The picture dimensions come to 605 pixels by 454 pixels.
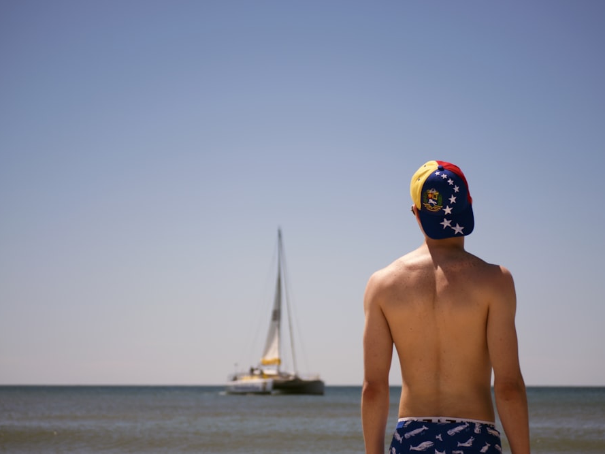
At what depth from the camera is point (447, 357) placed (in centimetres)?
269

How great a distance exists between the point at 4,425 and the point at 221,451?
48.3 feet

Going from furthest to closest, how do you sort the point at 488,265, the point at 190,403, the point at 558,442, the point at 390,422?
the point at 190,403 > the point at 390,422 > the point at 558,442 > the point at 488,265

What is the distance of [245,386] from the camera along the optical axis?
70.3m

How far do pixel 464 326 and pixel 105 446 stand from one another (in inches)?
761

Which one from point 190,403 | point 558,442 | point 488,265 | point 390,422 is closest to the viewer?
point 488,265

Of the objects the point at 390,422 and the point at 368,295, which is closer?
the point at 368,295

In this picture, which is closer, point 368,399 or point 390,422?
point 368,399

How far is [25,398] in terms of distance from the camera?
74397 millimetres

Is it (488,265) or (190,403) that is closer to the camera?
(488,265)

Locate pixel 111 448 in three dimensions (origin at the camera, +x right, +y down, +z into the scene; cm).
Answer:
(-501, 580, 1991)

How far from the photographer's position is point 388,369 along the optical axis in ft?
9.11

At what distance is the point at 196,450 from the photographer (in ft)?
64.1

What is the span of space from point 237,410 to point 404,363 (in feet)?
148

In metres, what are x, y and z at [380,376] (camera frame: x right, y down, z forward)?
(0.28, 0.54, 2.75)

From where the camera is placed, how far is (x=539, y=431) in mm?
25840

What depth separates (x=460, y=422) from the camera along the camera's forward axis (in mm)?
2665

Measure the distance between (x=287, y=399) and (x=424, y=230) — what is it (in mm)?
62107

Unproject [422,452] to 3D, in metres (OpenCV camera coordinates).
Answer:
(0.43, 0.81, 2.70)

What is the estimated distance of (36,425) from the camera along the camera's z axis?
98.9ft

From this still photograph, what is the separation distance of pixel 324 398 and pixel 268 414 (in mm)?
34037

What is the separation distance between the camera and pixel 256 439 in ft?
75.1

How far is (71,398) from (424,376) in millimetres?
77967
